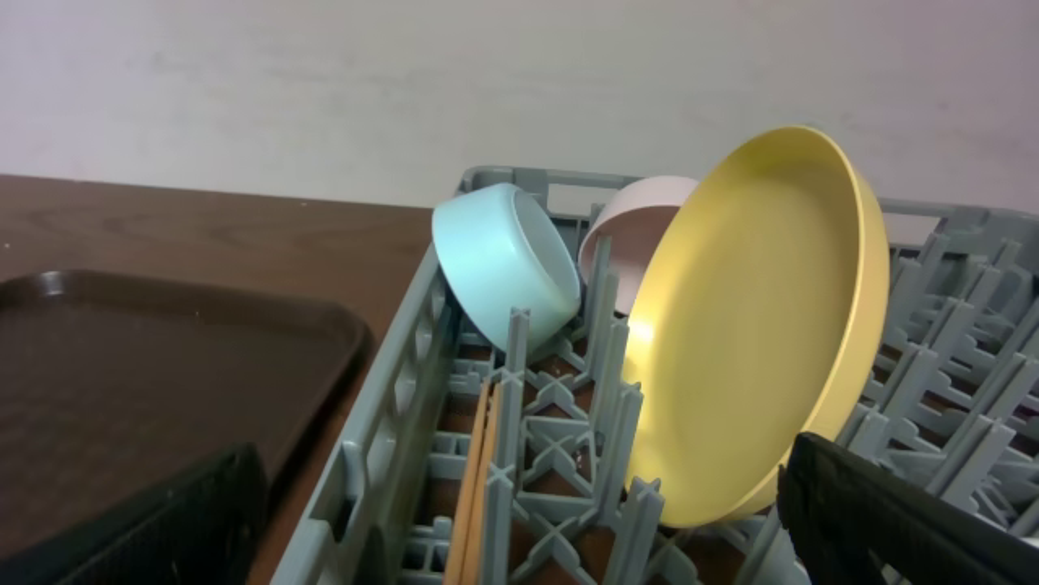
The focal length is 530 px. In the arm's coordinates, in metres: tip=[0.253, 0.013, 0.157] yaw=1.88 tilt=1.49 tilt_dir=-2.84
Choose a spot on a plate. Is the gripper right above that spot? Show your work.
Plate: at (763, 325)
Spot straight below the gripper: below the picture
Offset right in the picture ~ 0.113 m
Offset up in the picture ~ 0.134 m
Picture right, in the arm's axes = (cos(yaw), sin(yaw)) = (cos(1.88), sin(1.88)) = (-0.304, 0.953)
Picture up, in the arm's axes = (-sin(yaw), cos(yaw)) = (-0.953, -0.304)
Move = offset right * picture right + offset up * picture up = 0.113 * (-0.304, 0.953) + 0.134 * (-0.953, -0.304) = (-0.162, 0.067) m
New position = tip + move = (0.253, 0.013) + (-0.162, 0.067) = (0.091, 0.080) m
Length of the move = sqrt((-0.162)**2 + 0.067**2) = 0.175 m
Lined up (within 0.02 m)? 0.175 >= 0.02, so no
